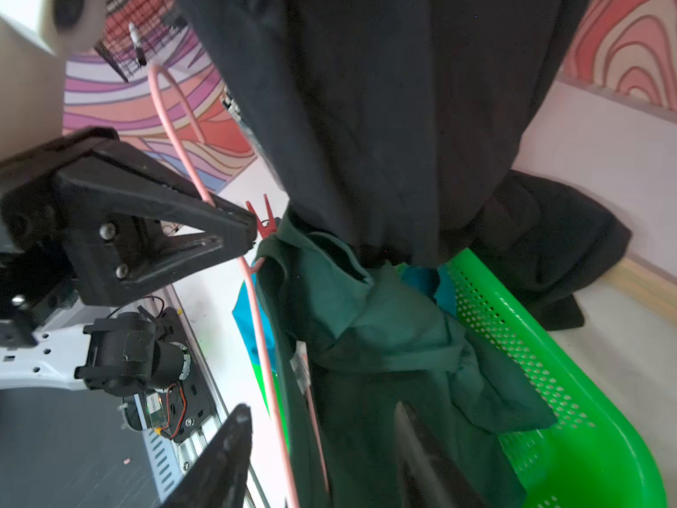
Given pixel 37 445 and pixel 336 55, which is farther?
pixel 37 445

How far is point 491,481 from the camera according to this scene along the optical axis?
26.5cm

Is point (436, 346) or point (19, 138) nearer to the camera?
point (19, 138)

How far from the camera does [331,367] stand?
222mm

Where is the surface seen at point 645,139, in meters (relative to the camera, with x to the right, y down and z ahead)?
(0.417, -0.146, 0.420)

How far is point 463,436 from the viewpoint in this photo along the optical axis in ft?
0.888

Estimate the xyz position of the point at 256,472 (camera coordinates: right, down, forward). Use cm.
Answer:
(-10.7, 26.4, 38.1)

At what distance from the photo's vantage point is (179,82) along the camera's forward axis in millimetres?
511

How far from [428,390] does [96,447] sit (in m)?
0.529

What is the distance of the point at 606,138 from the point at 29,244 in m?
0.613

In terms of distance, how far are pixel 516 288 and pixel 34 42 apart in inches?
16.08

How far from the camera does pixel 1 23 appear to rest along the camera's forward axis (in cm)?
9.7

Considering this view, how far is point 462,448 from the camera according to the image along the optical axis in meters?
0.267

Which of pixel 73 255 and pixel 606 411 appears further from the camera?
pixel 606 411

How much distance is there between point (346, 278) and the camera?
194 millimetres

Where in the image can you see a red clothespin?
(266, 227)

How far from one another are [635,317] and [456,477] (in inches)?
16.13

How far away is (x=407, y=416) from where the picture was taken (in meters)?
0.087
